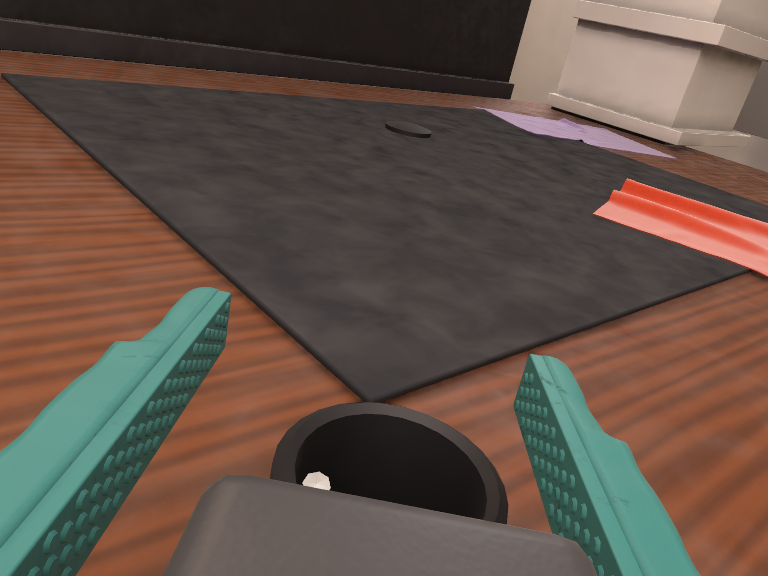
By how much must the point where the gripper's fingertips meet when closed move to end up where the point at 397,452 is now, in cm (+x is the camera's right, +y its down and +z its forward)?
(0.7, 3.7, 3.3)

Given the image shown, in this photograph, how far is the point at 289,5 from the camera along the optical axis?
3.666 feet

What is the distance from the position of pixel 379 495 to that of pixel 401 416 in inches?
1.31

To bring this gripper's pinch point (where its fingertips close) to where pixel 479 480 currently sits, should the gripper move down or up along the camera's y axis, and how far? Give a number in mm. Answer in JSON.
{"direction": "down", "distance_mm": 39}

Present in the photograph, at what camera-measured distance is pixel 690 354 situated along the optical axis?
0.41m

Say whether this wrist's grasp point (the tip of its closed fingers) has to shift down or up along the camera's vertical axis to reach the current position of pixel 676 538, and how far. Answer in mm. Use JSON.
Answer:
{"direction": "down", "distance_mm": 25}

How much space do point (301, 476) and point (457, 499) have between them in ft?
0.16

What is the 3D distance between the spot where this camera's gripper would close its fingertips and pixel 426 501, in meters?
0.07

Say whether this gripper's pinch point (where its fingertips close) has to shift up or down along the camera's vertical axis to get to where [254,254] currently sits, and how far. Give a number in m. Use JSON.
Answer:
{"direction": "up", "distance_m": 0.039}

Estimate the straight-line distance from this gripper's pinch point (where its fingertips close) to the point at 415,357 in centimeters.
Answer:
15.8

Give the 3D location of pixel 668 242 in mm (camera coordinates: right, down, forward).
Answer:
(292, -47, 632)

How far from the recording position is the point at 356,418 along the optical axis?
19.3 cm

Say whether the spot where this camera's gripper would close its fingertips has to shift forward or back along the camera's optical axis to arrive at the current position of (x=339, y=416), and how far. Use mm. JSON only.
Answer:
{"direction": "forward", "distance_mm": 21}

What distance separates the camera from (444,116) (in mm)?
1090

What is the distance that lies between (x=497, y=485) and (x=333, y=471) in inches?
2.17

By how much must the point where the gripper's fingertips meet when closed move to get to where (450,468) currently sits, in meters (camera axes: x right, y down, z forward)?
(0.023, 0.039, 0.024)

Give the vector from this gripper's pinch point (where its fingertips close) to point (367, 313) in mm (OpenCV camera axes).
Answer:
(-7, -2, 189)

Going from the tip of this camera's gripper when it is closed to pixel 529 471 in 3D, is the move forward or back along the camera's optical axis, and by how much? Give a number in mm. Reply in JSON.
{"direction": "forward", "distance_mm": 98}

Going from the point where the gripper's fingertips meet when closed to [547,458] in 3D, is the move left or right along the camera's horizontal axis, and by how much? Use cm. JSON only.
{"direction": "right", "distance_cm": 3.8}

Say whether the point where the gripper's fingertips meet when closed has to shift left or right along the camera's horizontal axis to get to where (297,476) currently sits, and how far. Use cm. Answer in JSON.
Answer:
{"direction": "left", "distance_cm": 2.3}
